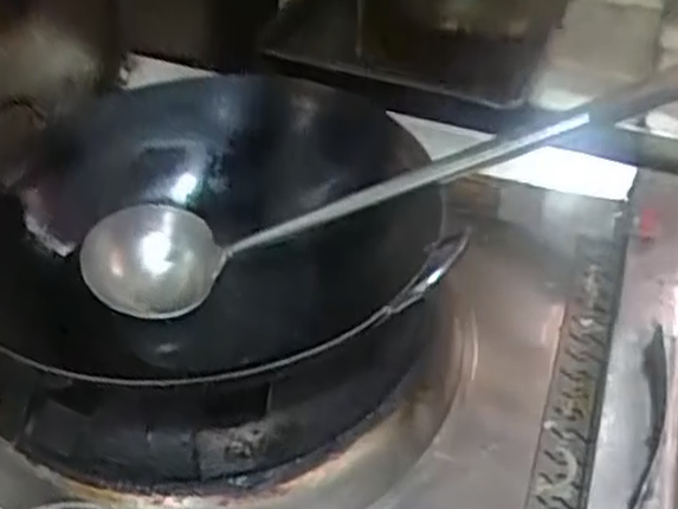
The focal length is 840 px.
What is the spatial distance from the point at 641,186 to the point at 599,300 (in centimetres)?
20.4

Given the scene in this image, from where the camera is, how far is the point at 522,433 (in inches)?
33.34

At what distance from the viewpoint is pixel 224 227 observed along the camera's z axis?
88.2 cm

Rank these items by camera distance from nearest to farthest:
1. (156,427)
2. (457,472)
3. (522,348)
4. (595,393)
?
(156,427), (457,472), (595,393), (522,348)

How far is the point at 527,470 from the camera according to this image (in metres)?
0.791

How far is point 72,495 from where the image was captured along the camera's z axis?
676 millimetres

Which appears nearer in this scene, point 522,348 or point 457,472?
point 457,472

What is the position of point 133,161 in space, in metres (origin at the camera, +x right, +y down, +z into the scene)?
(-0.212, -0.096, 0.861)

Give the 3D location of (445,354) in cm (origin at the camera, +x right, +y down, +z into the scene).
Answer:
(10.9, 10.3, 86.0)

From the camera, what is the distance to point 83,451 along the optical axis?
67.9 centimetres

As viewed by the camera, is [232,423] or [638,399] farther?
[638,399]

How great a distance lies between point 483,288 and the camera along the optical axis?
0.914 meters

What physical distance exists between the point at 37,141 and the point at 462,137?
547mm

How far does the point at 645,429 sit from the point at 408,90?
0.545 m

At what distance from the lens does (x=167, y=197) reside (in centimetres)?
86.9

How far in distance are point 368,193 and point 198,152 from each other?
0.217 meters

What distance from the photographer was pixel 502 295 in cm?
93.5

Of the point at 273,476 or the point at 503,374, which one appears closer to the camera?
the point at 273,476

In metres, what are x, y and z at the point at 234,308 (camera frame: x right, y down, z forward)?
(-0.101, 0.052, 0.812)

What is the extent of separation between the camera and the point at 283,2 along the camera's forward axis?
1.713 m

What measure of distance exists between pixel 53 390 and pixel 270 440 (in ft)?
0.601

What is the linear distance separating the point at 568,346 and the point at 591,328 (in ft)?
0.140

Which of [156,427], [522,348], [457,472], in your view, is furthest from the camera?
[522,348]
